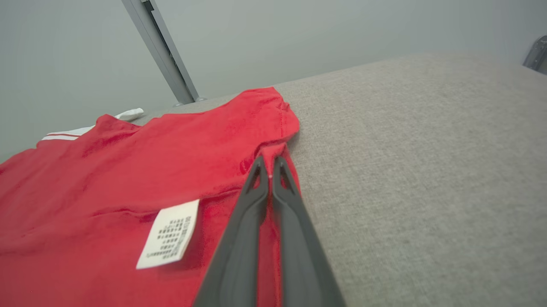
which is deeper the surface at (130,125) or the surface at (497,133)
the surface at (130,125)
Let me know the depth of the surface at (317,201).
138 mm
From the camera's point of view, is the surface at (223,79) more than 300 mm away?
yes
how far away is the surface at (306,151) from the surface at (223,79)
465 mm
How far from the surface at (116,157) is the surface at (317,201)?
203 mm
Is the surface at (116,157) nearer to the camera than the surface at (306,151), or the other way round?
the surface at (306,151)
